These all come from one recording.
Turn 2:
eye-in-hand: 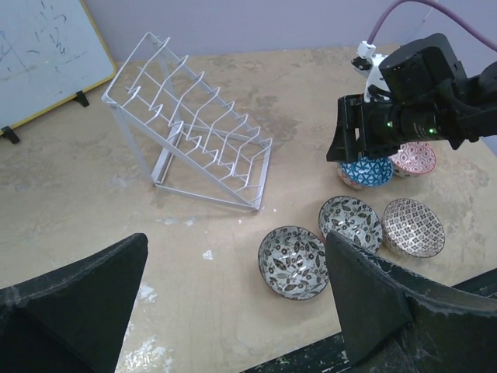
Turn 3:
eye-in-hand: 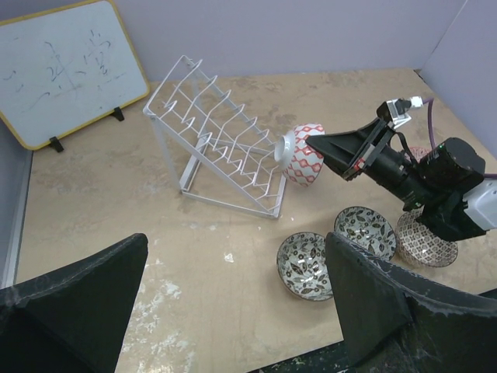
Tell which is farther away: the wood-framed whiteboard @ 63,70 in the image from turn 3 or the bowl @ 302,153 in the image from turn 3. wood-framed whiteboard
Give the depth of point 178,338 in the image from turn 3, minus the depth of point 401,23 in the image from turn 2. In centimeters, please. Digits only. -47.0
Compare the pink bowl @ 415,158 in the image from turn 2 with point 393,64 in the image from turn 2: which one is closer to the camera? point 393,64 in the image from turn 2
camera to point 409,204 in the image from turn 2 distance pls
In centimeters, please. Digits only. 56.3
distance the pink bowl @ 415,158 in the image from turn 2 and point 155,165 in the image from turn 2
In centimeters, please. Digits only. 56.7
